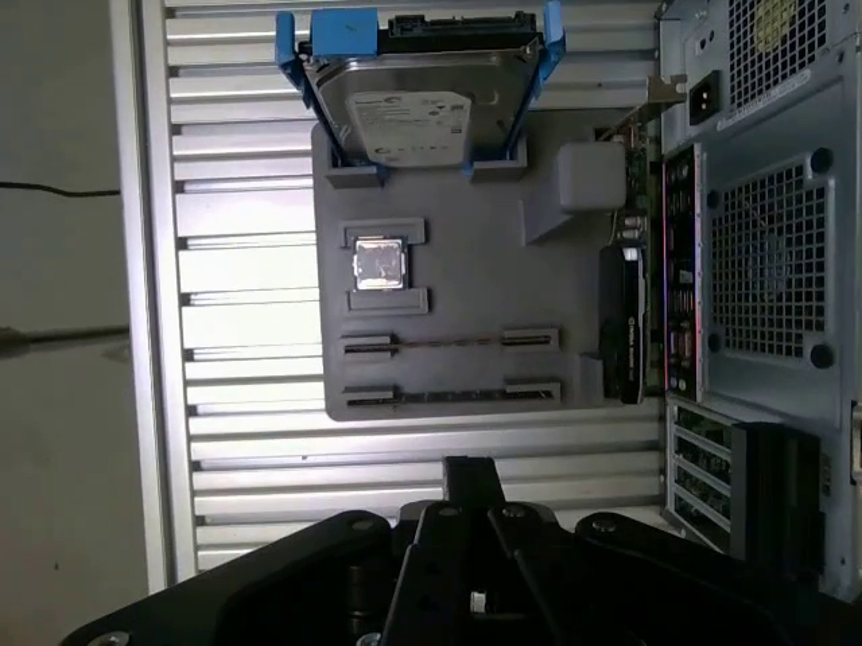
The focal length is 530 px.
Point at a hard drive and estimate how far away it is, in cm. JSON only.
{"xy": [411, 115], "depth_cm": 26.8}
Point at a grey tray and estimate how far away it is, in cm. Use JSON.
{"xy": [472, 269], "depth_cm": 36.5}
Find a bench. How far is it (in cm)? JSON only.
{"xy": [230, 458], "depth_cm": 37.8}
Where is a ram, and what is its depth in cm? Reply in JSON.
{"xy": [451, 342], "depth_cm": 36.6}
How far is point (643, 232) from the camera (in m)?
0.293
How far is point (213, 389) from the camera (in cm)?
37.5
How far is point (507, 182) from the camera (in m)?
0.363
